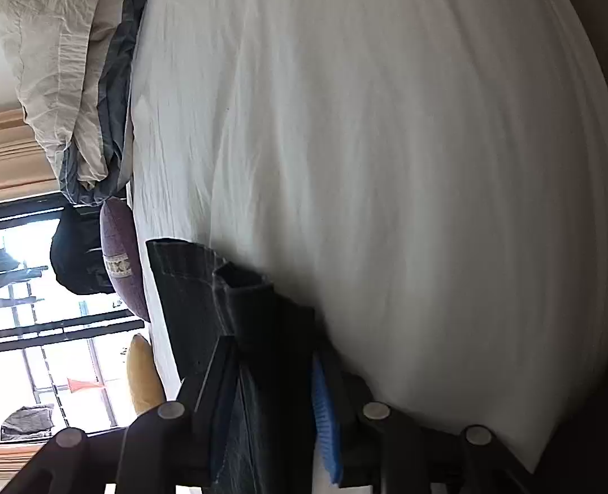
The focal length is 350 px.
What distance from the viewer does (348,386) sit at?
4.18 inches

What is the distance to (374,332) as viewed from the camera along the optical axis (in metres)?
0.117

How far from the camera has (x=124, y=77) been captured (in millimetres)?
728

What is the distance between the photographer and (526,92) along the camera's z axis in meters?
0.064

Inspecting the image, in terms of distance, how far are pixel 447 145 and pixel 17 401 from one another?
4154mm

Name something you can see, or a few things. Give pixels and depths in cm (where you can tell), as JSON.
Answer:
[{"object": "window", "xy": [5, 315]}, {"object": "pants", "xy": [191, 281], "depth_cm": 22.4}, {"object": "sheet", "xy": [383, 117], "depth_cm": 10.2}]

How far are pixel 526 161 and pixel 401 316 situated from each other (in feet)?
0.197

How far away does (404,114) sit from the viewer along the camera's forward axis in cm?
9.5

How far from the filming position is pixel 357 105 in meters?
0.111

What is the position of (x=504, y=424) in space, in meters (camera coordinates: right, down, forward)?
(0.055, 0.046, 0.074)

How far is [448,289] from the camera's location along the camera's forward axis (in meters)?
0.090

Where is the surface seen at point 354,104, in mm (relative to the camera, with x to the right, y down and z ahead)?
(18, -48, 112)

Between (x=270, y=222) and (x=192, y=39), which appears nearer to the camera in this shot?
(x=270, y=222)

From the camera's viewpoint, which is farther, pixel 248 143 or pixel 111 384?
pixel 111 384

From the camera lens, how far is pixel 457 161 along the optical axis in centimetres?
8.4

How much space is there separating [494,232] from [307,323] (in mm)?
85

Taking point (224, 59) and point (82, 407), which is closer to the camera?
point (224, 59)

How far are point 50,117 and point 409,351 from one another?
0.998m
